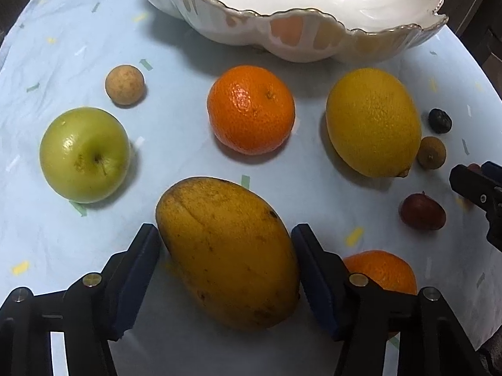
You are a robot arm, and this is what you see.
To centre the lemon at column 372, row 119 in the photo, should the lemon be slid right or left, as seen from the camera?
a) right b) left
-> b
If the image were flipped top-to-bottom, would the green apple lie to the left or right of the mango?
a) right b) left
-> b
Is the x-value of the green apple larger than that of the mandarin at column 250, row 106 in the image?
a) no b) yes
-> a
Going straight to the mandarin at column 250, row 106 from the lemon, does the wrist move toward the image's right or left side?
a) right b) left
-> b
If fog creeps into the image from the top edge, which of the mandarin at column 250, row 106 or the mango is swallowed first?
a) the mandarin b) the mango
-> a
